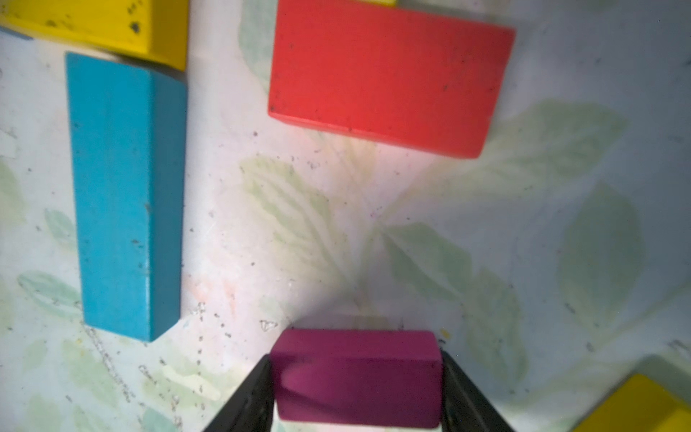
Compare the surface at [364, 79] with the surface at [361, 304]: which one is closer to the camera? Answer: The surface at [364, 79].
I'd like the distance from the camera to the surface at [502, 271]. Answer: 8.5 centimetres.
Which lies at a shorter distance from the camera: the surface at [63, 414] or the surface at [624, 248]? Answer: The surface at [624, 248].
